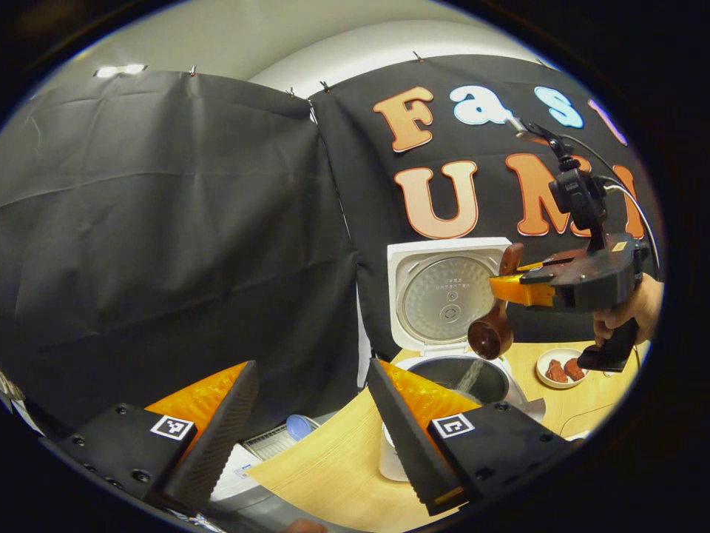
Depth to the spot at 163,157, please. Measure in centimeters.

40.5 centimeters

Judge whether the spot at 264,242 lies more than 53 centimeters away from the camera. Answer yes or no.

Yes

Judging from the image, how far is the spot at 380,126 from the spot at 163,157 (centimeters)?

82.6 centimeters

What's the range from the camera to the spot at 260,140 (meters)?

0.704 meters

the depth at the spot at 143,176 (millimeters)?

363 millimeters

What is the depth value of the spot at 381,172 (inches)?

36.3 inches

